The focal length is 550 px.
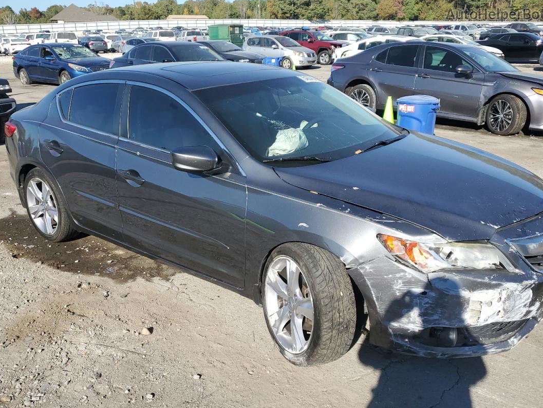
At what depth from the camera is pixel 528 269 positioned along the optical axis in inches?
115

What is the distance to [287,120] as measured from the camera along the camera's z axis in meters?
3.95

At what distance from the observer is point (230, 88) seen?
4.05m

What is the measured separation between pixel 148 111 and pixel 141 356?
1770mm

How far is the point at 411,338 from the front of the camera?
2903 millimetres

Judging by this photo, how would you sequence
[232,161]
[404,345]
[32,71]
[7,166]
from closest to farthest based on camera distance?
1. [404,345]
2. [232,161]
3. [7,166]
4. [32,71]

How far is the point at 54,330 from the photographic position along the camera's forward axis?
12.6ft

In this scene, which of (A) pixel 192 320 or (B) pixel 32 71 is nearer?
(A) pixel 192 320

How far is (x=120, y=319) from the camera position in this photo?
3.95 meters

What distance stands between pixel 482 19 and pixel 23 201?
8239 cm

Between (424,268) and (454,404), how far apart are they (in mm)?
772

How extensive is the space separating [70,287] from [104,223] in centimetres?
58

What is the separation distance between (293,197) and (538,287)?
141cm

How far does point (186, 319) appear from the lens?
12.8 feet

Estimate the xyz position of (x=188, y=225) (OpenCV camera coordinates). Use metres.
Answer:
(-0.57, 0.14, 3.79)

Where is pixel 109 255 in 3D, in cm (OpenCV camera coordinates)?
(-148, 48, 509)

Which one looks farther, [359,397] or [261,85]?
[261,85]

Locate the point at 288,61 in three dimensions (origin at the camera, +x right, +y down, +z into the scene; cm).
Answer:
(76, -631, 2477)

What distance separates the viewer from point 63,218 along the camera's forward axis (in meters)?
5.01

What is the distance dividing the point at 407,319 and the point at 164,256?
1965 millimetres

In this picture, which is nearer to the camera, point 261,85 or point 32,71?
point 261,85

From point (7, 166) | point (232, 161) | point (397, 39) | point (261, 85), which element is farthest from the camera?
point (397, 39)

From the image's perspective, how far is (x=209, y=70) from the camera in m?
4.40
